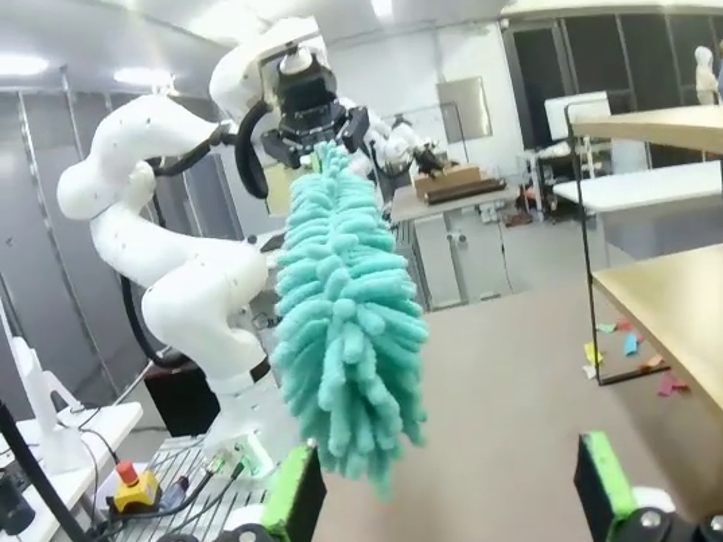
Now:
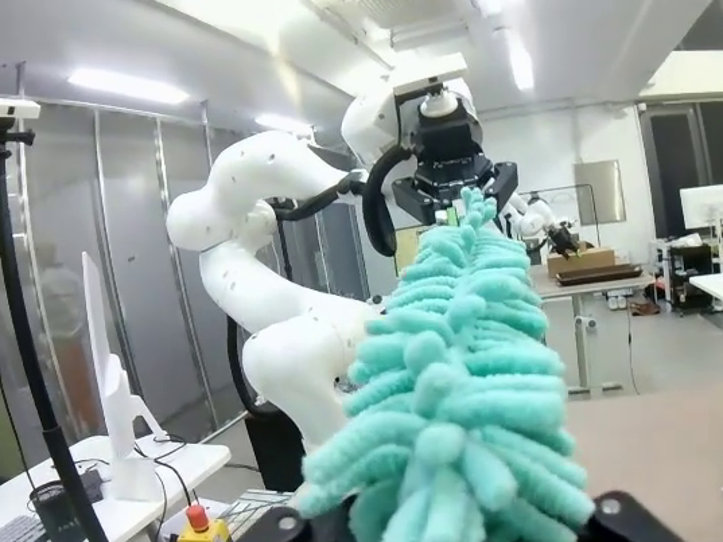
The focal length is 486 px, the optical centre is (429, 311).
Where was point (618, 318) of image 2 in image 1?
[491, 230]
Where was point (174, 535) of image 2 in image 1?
[109, 497]
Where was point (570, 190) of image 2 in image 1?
[434, 109]
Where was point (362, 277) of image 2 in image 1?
[234, 220]
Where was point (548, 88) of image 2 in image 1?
[408, 11]
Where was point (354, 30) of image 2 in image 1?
out of view
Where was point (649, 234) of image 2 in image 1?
[517, 147]
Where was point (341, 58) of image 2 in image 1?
[196, 3]
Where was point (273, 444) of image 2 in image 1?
[175, 396]
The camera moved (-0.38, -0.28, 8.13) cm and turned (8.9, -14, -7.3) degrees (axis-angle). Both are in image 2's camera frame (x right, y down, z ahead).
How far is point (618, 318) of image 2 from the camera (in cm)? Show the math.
Same point in image 1: (491, 230)
Lens distortion: too large to triangulate
Depth ≈ 481.8 cm
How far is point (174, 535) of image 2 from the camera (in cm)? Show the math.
Same point in image 1: (109, 497)
Lens distortion: too large to triangulate
Depth ≈ 76.3 cm
